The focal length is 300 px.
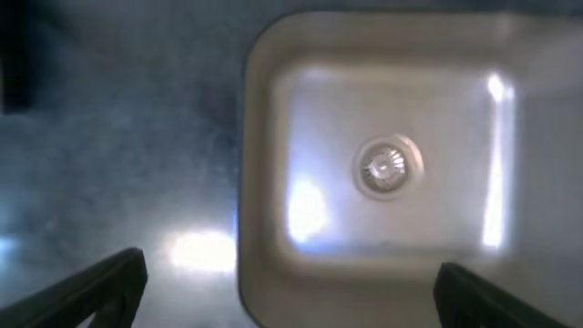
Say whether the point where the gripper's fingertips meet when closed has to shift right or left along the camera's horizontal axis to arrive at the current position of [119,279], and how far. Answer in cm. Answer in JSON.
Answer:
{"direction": "left", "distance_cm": 4.8}

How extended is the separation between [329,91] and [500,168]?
8.31 inches

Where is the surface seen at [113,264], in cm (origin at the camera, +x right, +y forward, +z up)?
(-5.0, 8.3, -2.7)

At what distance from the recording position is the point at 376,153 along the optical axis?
33.5cm

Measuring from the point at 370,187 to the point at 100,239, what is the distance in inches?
12.59

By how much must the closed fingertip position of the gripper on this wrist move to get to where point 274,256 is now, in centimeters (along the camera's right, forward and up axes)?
(-1.8, 24.1, -7.2)

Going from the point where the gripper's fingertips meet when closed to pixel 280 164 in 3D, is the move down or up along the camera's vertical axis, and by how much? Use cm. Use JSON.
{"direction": "up", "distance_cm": 3.3}

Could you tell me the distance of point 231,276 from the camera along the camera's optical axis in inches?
13.54

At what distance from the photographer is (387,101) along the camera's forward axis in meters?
0.331

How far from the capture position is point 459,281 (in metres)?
0.084

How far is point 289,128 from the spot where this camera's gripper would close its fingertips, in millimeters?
248

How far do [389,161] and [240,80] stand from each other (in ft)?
0.616

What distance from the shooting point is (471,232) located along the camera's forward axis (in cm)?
33.6

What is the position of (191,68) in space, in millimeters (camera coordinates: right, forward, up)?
(-109, 329, 109)

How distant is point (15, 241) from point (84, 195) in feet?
0.337

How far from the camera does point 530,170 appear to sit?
324 mm

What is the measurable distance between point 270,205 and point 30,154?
11.21 inches

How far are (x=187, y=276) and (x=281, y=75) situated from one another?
25.5cm

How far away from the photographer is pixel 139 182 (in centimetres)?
34.2

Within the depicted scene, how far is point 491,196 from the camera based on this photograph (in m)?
0.335

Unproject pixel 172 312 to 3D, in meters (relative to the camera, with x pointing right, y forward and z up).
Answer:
(-0.138, 0.349, -0.171)

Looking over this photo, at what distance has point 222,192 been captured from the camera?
0.340m
